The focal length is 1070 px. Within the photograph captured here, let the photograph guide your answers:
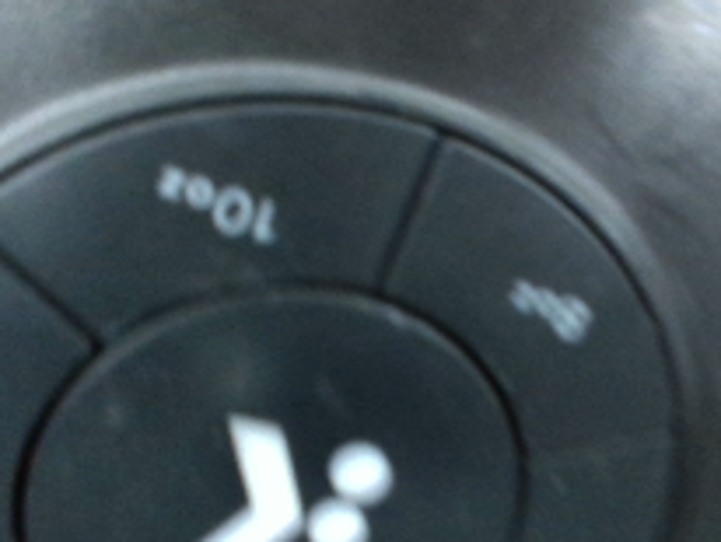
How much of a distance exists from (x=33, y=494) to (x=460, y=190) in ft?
0.127

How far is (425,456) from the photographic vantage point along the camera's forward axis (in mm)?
84

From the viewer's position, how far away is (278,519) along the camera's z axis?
84 millimetres

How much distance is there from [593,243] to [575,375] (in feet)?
0.037

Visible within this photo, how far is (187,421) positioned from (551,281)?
29mm

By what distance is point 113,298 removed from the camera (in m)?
0.076

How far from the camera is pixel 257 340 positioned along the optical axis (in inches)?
3.10

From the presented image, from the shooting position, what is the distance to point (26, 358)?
0.077 meters

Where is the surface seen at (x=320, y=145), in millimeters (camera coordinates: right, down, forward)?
(-3, -9, 74)

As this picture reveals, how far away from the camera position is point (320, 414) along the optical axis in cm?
8.2

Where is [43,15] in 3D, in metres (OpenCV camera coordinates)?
(-0.020, -0.016, 0.070)

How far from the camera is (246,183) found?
74 millimetres

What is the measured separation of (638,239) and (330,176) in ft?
0.079

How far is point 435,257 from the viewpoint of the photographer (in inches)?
3.09

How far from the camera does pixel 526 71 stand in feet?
0.246

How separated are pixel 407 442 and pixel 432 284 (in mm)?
13

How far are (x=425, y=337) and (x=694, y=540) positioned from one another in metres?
0.033

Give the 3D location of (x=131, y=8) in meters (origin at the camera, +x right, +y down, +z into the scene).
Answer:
(-0.014, -0.017, 0.070)
